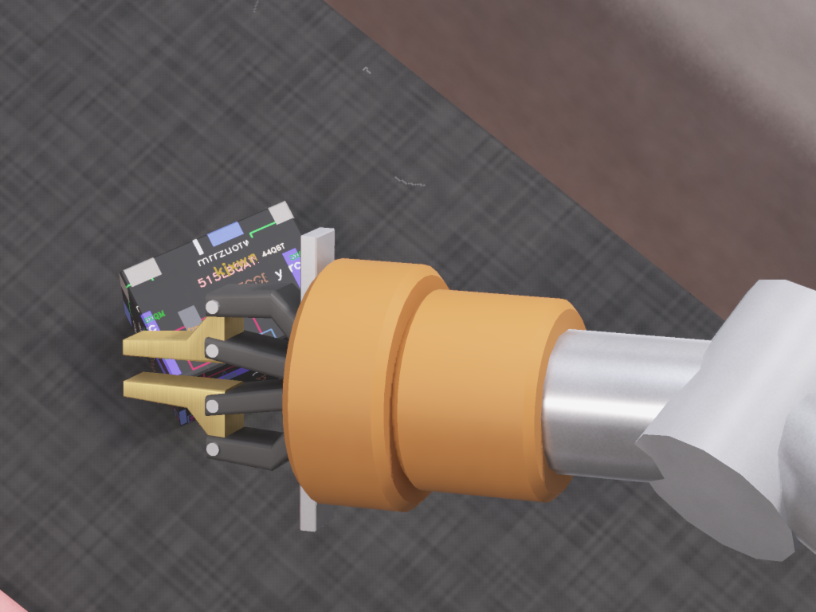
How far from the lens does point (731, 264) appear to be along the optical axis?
1.986 meters

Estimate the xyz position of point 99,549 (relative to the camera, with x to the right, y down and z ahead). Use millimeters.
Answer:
(-118, 93, 1337)

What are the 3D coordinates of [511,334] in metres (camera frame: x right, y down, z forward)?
(0.034, 0.009, 1.129)

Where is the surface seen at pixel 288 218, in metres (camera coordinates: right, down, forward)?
(-0.046, -0.034, 1.352)

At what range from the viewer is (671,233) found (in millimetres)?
2016

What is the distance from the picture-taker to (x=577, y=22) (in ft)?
6.249

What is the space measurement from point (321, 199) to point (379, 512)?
0.137 meters

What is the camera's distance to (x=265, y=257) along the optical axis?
4.413 feet

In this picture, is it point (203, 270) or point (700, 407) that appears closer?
point (700, 407)

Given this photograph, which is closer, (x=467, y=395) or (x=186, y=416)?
(x=467, y=395)

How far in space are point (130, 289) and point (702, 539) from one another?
23.9 centimetres

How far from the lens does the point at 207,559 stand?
1335mm

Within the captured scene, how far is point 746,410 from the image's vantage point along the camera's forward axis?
1.095 metres

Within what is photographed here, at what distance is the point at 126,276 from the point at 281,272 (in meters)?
0.060

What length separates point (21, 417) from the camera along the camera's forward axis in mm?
1360

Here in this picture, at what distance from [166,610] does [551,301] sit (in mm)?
258

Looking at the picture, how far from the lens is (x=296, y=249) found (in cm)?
134.6

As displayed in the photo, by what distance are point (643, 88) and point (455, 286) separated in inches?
21.34

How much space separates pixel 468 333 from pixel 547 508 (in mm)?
225

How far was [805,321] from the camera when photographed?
1.108 metres
